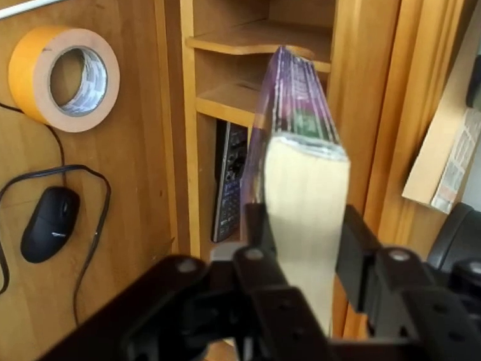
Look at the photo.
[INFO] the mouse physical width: 5.3 cm
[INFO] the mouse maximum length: 10.5 cm
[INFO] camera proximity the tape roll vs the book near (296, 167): the book
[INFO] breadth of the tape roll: 12.5 cm
